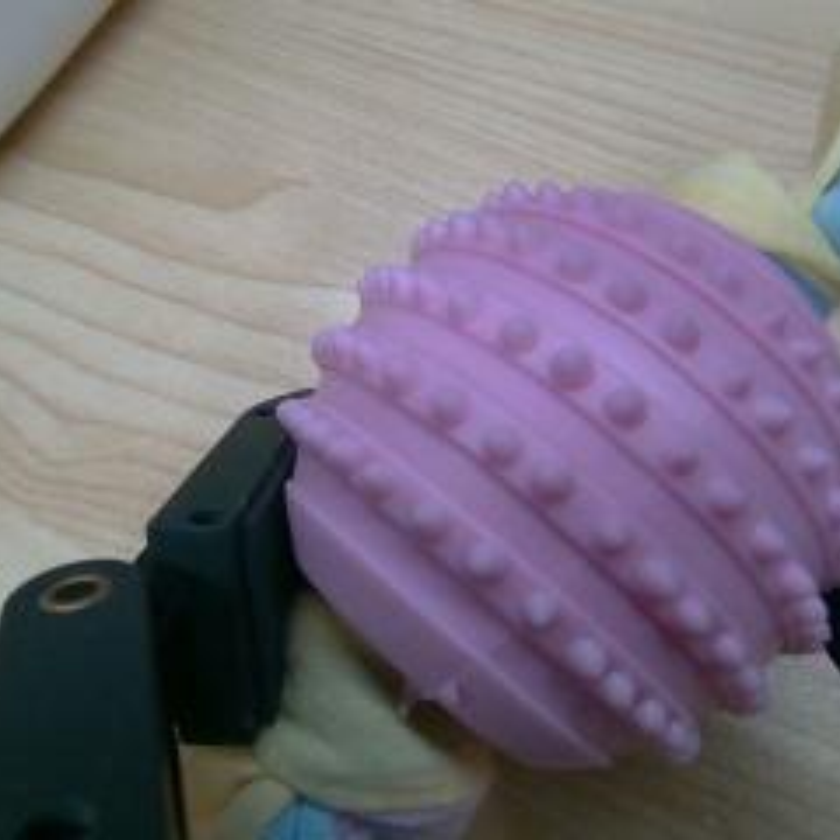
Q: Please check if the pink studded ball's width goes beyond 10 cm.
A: Nope.
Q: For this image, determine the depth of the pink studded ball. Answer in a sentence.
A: The pink studded ball lies at roughly 5.9 cm from the camera.
